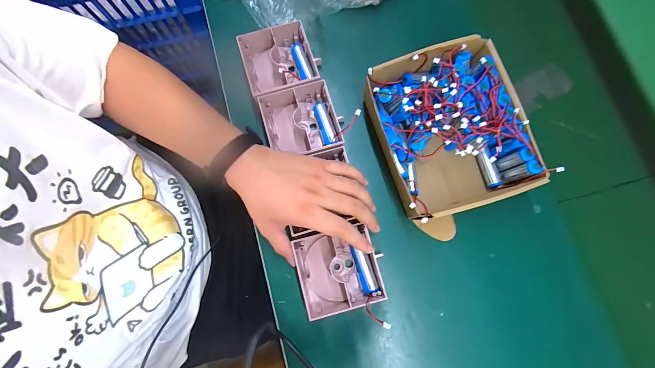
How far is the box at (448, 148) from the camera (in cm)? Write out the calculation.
Edge pixels: (374, 66), (448, 241)
True span ~ 26.8 cm
Span in the image = sqrt((448 - 374)**2 + (241 - 66)**2) = 190 px
Focal length ~ 290 px
Distance = focal length * true span / span in the image = 290 * 26.8 / 190 = 40.9 cm
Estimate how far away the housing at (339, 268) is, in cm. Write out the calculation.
Edge pixels: (297, 273), (381, 274)
True span ~ 11.2 cm
Span in the image = sqrt((381 - 297)**2 + (274 - 273)**2) = 84 px
Distance = focal length * true span / span in the image = 290 * 11.2 / 84 = 38.7 cm
